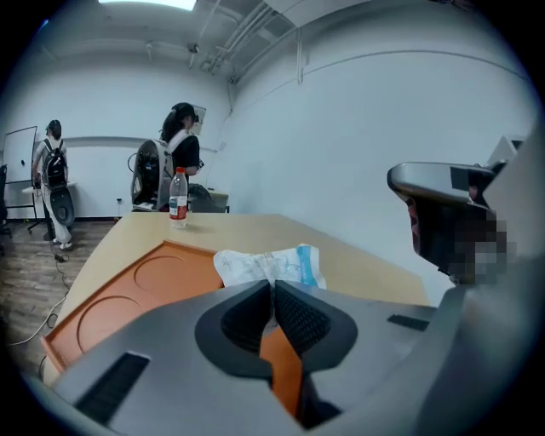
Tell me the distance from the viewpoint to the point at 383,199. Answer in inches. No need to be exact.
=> About 22 inches
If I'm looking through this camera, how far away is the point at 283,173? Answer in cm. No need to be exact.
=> About 110 centimetres
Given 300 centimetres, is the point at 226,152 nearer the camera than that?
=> Yes
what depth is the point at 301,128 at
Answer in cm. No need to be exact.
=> About 93 centimetres
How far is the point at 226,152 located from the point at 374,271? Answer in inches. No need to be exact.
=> About 97 inches
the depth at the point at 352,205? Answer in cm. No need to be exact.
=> About 69 centimetres
